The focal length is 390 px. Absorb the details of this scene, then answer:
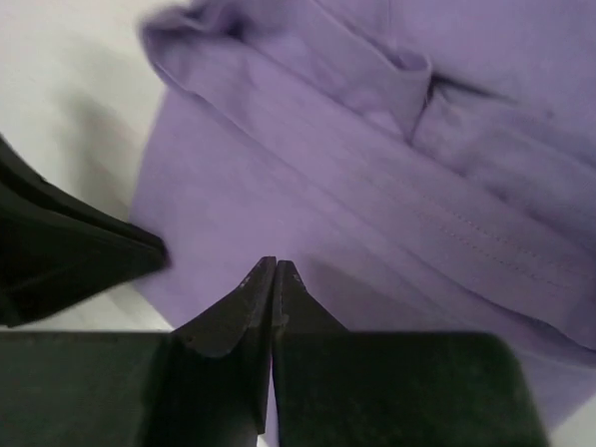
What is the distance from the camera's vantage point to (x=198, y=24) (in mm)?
193

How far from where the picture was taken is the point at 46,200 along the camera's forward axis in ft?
0.720

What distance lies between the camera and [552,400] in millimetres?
142

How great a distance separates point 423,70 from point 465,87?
0.017 m

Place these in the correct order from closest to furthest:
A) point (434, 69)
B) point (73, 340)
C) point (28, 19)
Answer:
point (73, 340) < point (434, 69) < point (28, 19)

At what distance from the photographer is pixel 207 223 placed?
0.229 metres

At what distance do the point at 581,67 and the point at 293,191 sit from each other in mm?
120

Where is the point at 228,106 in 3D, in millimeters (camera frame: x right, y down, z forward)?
(-36, -60, 198)

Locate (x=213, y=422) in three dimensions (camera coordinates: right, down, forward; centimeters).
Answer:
(-1.2, 2.7, 5.2)

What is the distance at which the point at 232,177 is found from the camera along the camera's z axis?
8.39 inches

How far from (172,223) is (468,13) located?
0.624 feet

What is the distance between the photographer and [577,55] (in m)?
0.127

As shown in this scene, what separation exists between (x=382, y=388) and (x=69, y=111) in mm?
324

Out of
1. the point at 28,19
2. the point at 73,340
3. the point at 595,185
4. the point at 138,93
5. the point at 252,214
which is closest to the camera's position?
the point at 73,340

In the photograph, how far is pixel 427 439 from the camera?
3.0 cm

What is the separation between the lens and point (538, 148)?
5.26 inches

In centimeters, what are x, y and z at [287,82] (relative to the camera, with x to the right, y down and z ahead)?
(-0.5, -6.5, 18.1)

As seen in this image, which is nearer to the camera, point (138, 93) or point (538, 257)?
point (538, 257)

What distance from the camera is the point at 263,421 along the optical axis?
80 millimetres

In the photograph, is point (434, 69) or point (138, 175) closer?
point (434, 69)

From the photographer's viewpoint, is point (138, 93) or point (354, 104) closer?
point (354, 104)

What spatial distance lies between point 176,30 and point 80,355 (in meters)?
0.209

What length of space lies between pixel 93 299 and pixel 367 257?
0.245m
